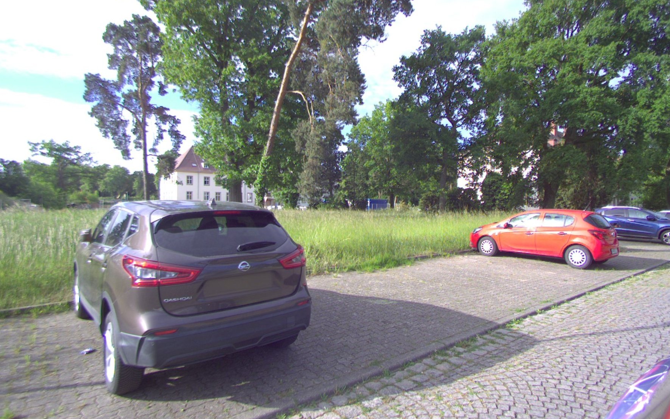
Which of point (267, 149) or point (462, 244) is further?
point (267, 149)

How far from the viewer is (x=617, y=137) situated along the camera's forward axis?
3390 centimetres

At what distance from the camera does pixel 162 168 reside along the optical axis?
40825 mm

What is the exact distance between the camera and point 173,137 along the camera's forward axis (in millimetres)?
42789

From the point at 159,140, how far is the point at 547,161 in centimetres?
4148

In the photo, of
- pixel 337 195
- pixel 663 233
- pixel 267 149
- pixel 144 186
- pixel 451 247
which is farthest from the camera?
pixel 337 195

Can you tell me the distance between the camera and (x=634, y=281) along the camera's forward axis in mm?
7930

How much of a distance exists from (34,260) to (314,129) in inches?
814

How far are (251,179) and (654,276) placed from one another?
85.0ft

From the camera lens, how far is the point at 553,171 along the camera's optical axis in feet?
114

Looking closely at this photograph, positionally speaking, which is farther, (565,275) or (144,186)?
(144,186)

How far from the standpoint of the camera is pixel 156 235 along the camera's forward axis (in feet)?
10.0

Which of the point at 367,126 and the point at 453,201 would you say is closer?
the point at 453,201

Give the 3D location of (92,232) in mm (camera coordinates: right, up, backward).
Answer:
(-3032, -268, -4739)

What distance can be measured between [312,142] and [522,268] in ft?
59.2

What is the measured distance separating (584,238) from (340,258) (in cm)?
626

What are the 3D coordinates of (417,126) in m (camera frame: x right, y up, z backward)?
(7.09, 6.78, -31.85)

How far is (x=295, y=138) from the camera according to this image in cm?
2740

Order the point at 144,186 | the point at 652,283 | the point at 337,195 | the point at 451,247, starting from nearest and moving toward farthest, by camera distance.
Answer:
the point at 652,283
the point at 451,247
the point at 144,186
the point at 337,195

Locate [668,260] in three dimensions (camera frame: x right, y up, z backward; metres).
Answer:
(9.76, -1.43, -10.87)

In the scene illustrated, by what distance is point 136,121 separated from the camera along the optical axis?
40.9 m

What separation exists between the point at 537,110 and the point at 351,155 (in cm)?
2540

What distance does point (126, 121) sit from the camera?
4178 centimetres
